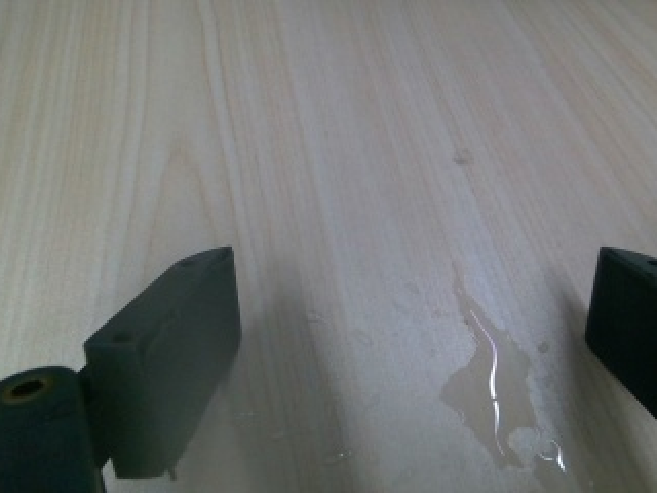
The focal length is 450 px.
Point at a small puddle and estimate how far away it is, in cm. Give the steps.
Position in the image: (483, 391)
Endpoints: (446, 401), (515, 346)
Size in the image = √((515 - 446)² + (401 - 346)²) = 88 px
Actual size ≈ 2.0 cm
Depth = focal length × actual size / size in the image = 450 × 2.0 / 88 = 10.2 cm
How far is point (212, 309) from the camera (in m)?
0.08
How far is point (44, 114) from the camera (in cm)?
13.8
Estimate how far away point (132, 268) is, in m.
0.11
